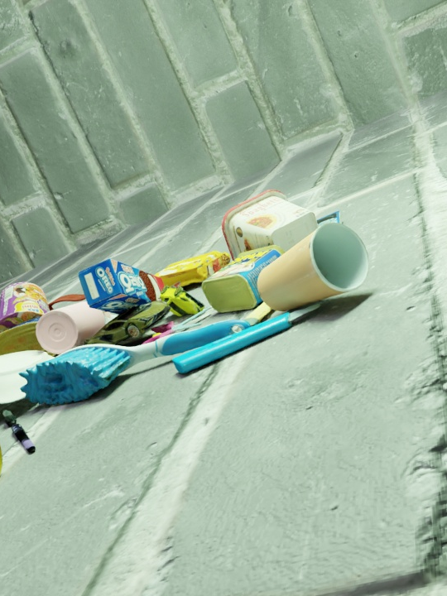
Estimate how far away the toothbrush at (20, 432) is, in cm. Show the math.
Opposite edges: (3, 410), (32, 453)
Actual span parallel to the image plane ≈ 6.3 cm
Span in pixels = √((32 - 3)² + (453 - 410)²) = 52 px
Focal length ≈ 760 px
Distance = focal length × actual span / span in pixels = 760 × 6.3 / 52 = 92.1 cm
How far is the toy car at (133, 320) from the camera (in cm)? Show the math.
Opposite edges: (86, 343), (169, 306)
Actual span parallel to the image plane ≈ 13.2 cm
Span in pixels = √((169 - 86)² + (343 - 306)²) = 91 px
Distance = focal length × actual span / span in pixels = 760 × 13.2 / 91 = 110.2 cm
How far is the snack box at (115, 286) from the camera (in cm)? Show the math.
Opposite edges: (81, 286), (161, 286)
Actual span parallel to the image plane ≈ 12.0 cm
Span in pixels = 161 - 81 = 80 px
Distance = focal length × actual span / span in pixels = 760 × 12.0 / 80 = 114.0 cm
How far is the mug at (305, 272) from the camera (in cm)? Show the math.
Opposite edges: (270, 307), (360, 237)
Actual span parallel to the image plane ≈ 12.9 cm
Span in pixels = √((360 - 270)² + (307 - 237)²) = 114 px
Distance = focal length × actual span / span in pixels = 760 × 12.9 / 114 = 86.0 cm
